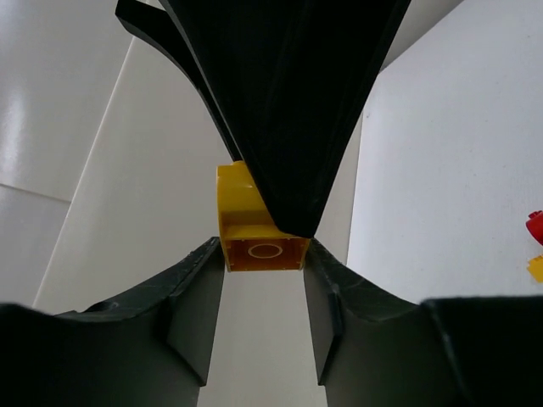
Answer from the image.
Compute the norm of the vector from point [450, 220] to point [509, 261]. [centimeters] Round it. I'd say 11 centimeters.
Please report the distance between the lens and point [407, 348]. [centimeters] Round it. 4 centimeters, roughly.
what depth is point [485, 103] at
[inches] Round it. Looks like 20 inches.
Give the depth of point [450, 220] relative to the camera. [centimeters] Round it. Around 50 centimeters.
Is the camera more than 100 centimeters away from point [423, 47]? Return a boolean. false
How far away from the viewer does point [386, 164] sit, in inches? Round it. Close to 27 inches.
